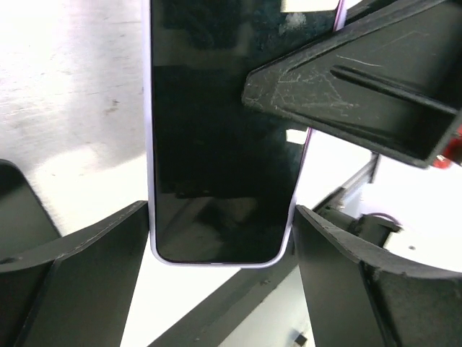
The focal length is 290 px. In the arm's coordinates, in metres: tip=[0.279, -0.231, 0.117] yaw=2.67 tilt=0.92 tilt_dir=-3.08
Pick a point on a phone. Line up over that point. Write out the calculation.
Phone: pixel (224, 159)
Spot straight below the gripper: (220, 209)
Error right in the picture ≈ -0.005 m
Error up in the picture ≈ 0.032 m
Picture right, in the arm's axes = (cos(yaw), sin(yaw)) = (cos(2.67), sin(2.67)) = (-0.891, 0.454)
Picture up, in the arm's axes = (-sin(yaw), cos(yaw)) = (-0.454, -0.891)
Move = error right × picture right + error up × picture up = -0.005 × (-0.891, 0.454) + 0.032 × (-0.454, -0.891) = (-0.010, -0.031) m
Goal = tip + move = (0.279, -0.231) + (-0.010, -0.031) = (0.269, -0.262) m
Length of the move = √((-0.010)² + (-0.031)²) = 0.033 m
Lined up already (within 0.02 m)? 0.033 ≥ 0.02, so no
